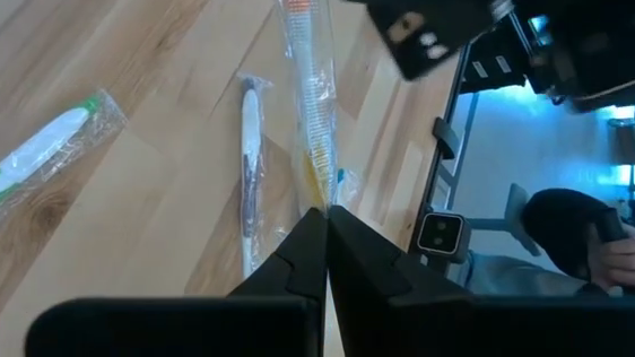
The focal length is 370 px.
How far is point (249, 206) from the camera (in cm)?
27.4
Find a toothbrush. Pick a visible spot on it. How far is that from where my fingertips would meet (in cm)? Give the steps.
Where the fingertips would meet: pixel (328, 221), depth ≈ 11.0 cm
Toothbrush: pixel (17, 166), depth ≈ 18.7 cm
Ahead = object depth − fingertip depth = 18.7 − 11.0 = 7.7 cm
Right of the fingertips ≈ -15.3 cm
Down from the fingertips ≈ -1.4 cm
Straight-line distance = √(ahead² + right² + down²) = √(7.7² + (-15.3)² + (-1.4)²) = 17.2 cm
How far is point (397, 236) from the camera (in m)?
0.400
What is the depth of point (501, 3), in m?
0.153
